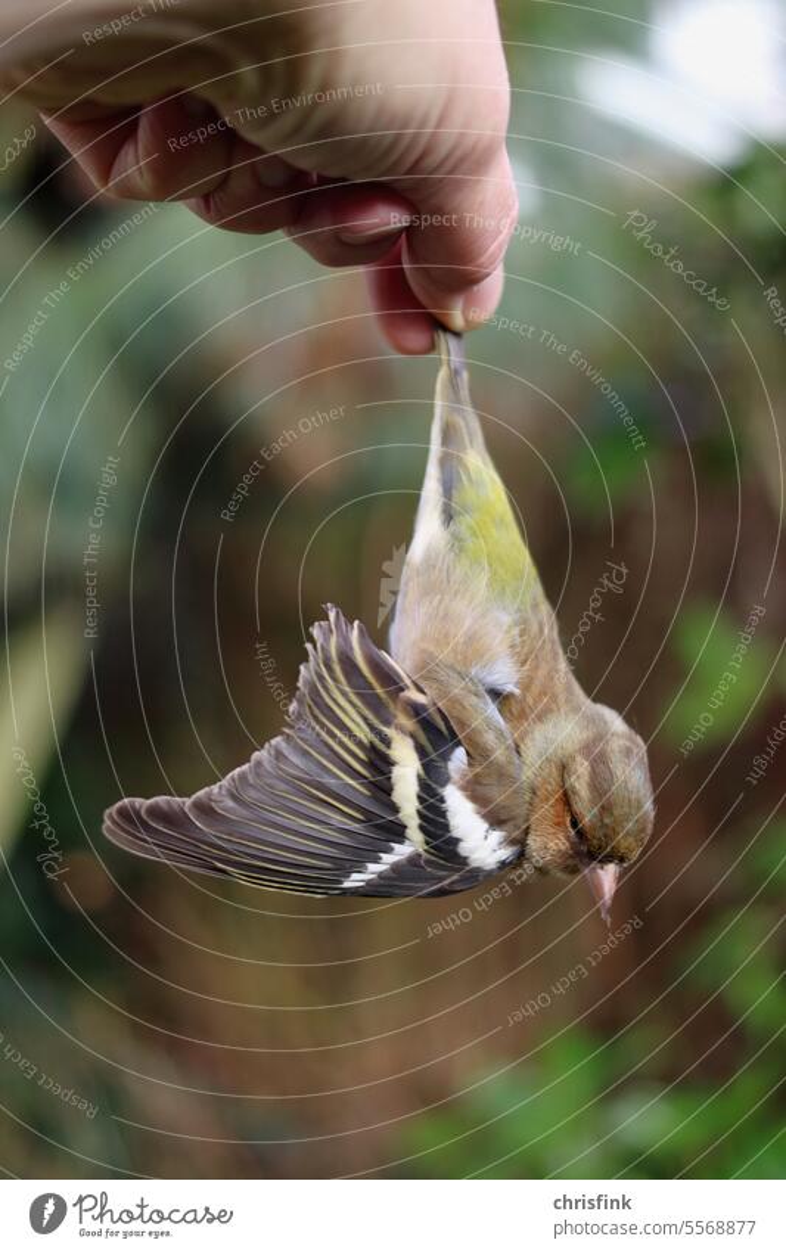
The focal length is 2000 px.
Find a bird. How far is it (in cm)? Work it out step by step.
Position in the image: (426, 726)
Edge pixels: (294, 889), (537, 575)
Span in the image = sqrt((537 - 294)^2 + (889 - 575)^2) = 397 px
Actual span ≈ 8.8 cm
Depth = focal length * actual span / span in the image = 2000 * 8.8 / 397 = 44.3 cm
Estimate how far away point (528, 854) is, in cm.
45.1
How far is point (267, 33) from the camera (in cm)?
43.1
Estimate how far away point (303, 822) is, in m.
0.42
